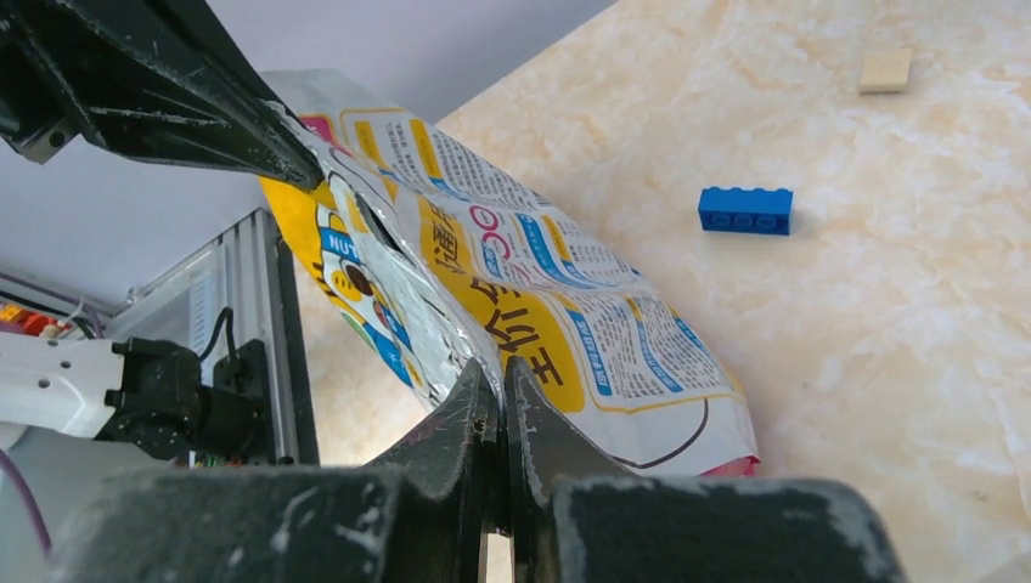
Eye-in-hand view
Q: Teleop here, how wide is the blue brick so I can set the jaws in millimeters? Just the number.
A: 33
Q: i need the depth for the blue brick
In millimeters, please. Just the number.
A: 388
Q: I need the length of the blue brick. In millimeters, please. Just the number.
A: 63
